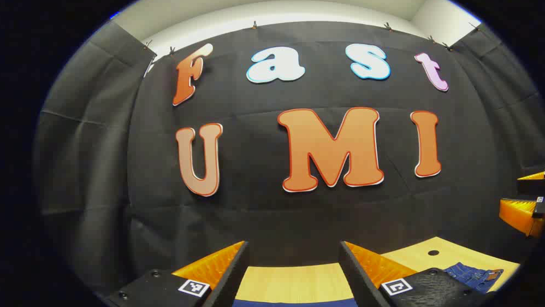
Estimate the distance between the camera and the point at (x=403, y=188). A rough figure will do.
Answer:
roughly 22 inches
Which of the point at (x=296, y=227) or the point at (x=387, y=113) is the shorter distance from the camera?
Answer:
the point at (x=387, y=113)
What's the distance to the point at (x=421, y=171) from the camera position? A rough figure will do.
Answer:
roughly 22 inches
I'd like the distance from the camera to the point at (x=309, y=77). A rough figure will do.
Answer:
roughly 27 inches
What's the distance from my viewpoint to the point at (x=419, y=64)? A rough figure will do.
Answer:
roughly 23 inches
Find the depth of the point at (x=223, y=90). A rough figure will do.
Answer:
roughly 29 inches
